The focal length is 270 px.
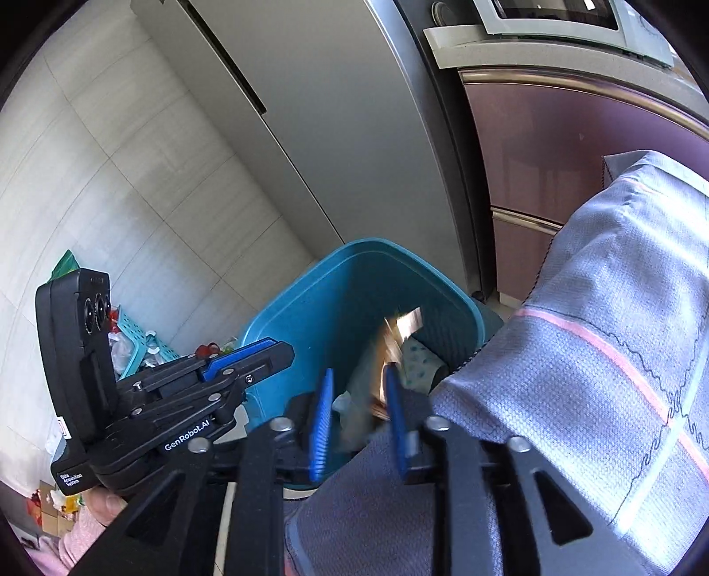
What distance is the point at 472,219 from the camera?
60.1cm

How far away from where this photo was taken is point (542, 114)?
28.7 cm

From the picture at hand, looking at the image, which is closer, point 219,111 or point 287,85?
point 287,85

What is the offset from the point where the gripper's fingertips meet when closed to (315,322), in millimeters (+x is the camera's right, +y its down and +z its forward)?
(-51, -19, 203)

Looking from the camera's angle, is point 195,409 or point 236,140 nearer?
point 195,409

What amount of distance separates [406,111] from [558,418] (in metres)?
0.51

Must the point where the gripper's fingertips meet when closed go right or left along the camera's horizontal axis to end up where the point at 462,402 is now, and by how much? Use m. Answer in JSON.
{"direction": "right", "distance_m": 0.040}

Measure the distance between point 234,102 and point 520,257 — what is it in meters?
0.96

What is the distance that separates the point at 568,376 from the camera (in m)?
0.08

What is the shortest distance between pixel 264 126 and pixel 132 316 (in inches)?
34.37

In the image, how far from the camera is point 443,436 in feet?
0.23

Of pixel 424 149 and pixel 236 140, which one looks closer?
pixel 424 149

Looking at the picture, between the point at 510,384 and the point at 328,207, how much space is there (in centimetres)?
86.0

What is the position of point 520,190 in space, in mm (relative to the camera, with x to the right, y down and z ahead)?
(344, -248, 462)

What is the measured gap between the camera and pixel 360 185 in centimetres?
66.9

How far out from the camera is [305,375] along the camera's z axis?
1.110 ft

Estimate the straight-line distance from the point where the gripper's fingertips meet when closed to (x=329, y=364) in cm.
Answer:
25.0

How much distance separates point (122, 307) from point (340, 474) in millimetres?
1159

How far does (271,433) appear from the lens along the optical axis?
0.07m

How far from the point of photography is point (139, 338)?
0.74 m

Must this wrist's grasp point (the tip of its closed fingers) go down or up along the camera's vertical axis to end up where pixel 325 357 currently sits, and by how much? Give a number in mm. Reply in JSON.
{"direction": "down", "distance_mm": 30}

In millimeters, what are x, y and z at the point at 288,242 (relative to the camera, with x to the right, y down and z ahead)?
(-315, -304, 1204)

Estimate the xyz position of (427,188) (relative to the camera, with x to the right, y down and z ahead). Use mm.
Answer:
(151, -258, 532)

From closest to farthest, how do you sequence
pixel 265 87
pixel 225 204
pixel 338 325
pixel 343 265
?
pixel 343 265
pixel 338 325
pixel 265 87
pixel 225 204

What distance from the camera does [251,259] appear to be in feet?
3.67

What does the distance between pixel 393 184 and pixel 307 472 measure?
631 mm

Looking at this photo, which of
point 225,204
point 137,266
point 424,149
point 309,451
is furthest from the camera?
point 225,204
